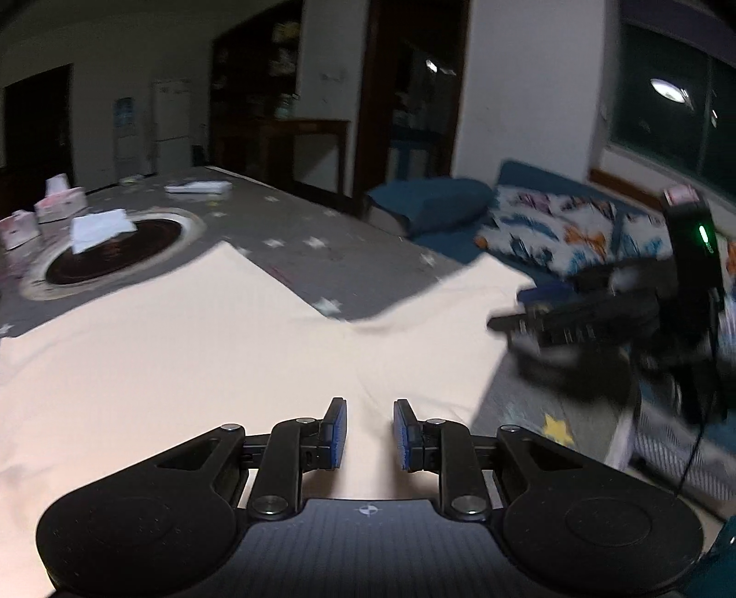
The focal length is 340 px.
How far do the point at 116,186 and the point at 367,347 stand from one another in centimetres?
98.3

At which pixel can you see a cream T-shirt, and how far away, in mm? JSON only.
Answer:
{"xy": [193, 331], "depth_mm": 237}

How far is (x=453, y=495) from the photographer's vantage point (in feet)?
0.207

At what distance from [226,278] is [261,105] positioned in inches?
149.57

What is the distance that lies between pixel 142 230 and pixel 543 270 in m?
1.301

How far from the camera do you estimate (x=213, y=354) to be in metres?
0.219

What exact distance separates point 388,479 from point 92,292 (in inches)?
14.05

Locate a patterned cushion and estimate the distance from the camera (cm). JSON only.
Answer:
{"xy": [552, 225], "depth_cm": 128.3}

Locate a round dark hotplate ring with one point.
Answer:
(115, 250)

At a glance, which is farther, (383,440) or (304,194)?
(304,194)

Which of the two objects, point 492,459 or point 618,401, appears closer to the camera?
point 492,459

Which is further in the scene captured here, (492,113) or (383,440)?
(492,113)

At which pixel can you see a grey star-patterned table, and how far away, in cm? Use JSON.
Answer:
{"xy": [295, 230], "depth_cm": 44.3}

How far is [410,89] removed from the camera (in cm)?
309.1

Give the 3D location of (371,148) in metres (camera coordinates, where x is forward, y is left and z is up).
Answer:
(2.386, -0.014, 1.340)

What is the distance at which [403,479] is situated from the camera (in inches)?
6.29

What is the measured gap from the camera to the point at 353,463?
0.540 feet

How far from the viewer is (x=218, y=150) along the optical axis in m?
2.363

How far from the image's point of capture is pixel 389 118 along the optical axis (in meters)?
2.338

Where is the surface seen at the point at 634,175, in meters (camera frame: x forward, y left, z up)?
(1.441, -1.575, 0.884)

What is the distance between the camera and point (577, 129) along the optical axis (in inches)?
50.47
